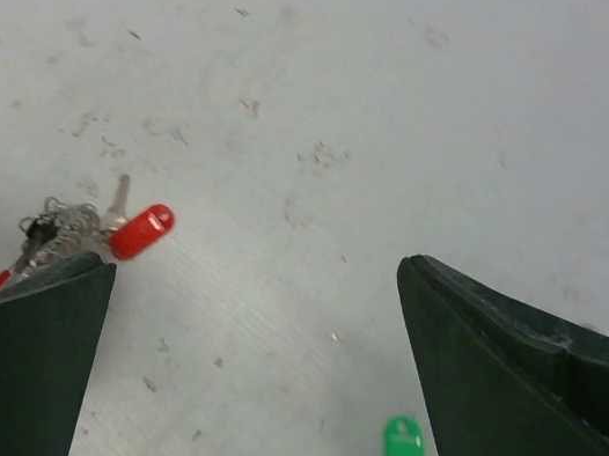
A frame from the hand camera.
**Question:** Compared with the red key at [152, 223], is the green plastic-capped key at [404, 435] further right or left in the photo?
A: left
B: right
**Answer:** B

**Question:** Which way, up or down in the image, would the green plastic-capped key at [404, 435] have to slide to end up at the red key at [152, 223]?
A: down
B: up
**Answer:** B

